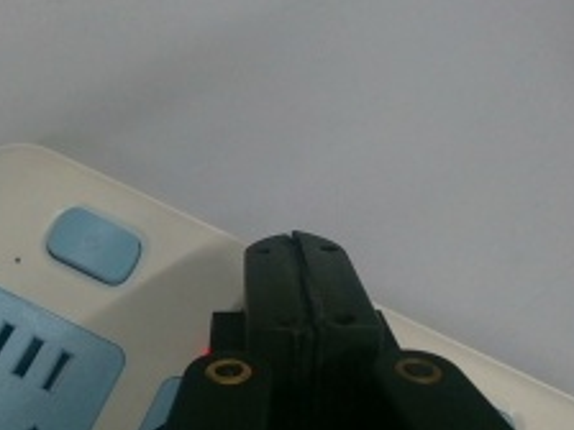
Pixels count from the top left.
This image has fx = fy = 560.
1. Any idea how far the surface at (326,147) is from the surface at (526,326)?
Roughly 7.3 cm.
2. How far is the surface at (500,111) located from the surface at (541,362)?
Close to 7.6 cm.
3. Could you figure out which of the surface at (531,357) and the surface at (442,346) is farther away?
It's the surface at (531,357).
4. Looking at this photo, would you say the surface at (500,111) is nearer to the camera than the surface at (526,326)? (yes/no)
no
